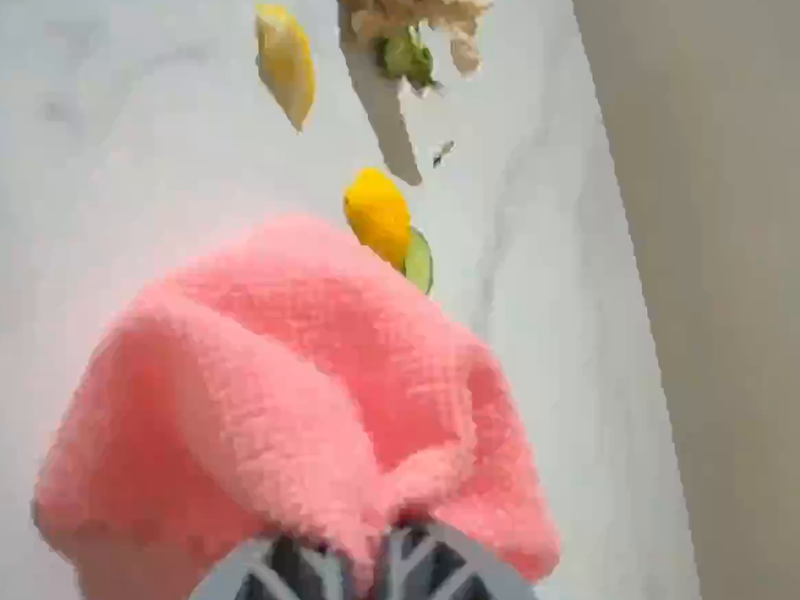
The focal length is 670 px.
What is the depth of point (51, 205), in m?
0.133
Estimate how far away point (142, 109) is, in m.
0.161
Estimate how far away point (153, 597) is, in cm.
12.8
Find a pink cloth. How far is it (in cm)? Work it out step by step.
Pixel: (296, 382)
Edges: (54, 433), (509, 388)
Size in the image = √((509 − 54)² + (433 − 388)²) = 457 px
Actual size ≈ 8.7 cm
Depth = focal length × actual size / size in the image = 670 × 8.7 / 457 = 12.8 cm
